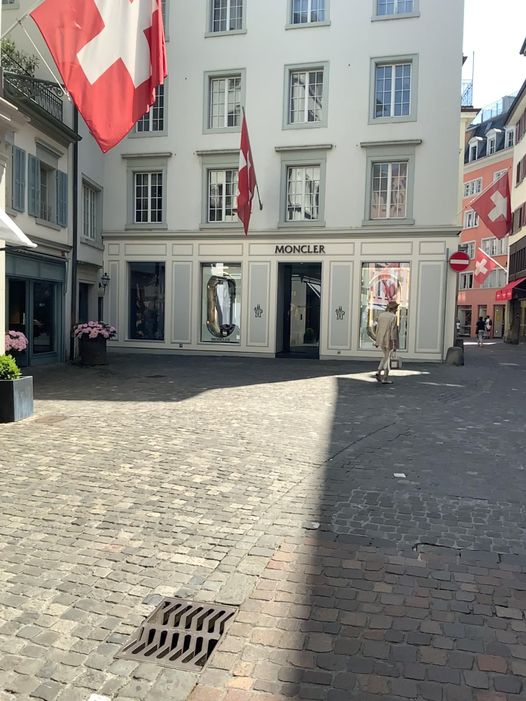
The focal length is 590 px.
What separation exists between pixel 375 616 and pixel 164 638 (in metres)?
0.95

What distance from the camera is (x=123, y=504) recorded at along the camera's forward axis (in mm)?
4121

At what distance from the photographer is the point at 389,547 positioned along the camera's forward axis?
345 centimetres

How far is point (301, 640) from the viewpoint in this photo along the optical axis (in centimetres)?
249

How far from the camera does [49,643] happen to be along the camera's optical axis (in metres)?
2.44

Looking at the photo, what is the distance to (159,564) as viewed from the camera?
323 centimetres

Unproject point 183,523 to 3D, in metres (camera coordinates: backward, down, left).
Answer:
(-3.81, 1.14, 0.52)

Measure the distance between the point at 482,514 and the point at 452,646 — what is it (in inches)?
65.6

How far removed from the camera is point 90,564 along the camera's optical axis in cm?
318

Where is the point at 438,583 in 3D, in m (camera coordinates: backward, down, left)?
(-2.99, 1.20, -0.89)

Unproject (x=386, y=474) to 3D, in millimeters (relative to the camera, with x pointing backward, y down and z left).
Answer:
(-4938, 1056, -1029)

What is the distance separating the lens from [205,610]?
9.06 feet

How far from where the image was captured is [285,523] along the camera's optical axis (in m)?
3.84

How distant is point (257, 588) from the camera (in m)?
2.96
